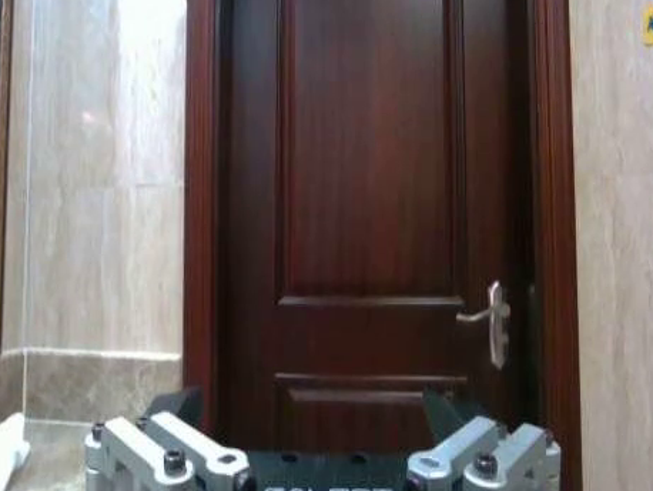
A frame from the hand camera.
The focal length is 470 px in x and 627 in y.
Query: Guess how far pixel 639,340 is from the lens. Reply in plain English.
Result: Somewhere near 98.9 centimeters.
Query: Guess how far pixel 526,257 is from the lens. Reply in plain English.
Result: Somewhere near 105.3 centimeters.
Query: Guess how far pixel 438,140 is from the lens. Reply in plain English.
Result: Somewhere near 112.1 centimeters.
